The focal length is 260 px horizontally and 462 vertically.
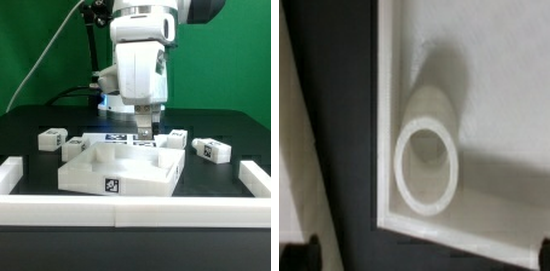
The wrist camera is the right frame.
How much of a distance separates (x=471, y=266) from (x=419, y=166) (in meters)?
0.06

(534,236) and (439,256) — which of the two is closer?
(534,236)

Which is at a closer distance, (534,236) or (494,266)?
(534,236)

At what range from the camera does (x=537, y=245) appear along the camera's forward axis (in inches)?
5.39

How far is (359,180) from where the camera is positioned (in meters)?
0.18

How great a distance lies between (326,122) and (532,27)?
0.12m

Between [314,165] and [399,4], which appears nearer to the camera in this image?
[399,4]

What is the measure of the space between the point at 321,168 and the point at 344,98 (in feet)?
0.12

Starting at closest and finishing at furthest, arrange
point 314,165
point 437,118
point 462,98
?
1. point 437,118
2. point 462,98
3. point 314,165

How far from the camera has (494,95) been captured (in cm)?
14.4

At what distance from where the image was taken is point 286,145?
149 mm

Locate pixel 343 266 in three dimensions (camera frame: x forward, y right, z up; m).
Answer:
(0.196, -0.053, -0.055)

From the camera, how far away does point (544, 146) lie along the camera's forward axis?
147mm

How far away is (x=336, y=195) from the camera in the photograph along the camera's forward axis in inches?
7.22

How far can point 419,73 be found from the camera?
0.478 feet

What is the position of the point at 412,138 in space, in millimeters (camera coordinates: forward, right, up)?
(154, -1, -1)

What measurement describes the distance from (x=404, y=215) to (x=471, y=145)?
4.5 cm

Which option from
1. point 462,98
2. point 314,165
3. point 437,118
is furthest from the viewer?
point 314,165

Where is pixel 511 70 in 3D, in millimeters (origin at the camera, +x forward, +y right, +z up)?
(140, 51, 19)

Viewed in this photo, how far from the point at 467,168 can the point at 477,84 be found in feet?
0.10

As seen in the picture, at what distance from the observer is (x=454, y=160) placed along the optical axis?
128 mm

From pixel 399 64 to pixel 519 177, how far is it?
78mm

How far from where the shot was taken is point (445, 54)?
0.465ft
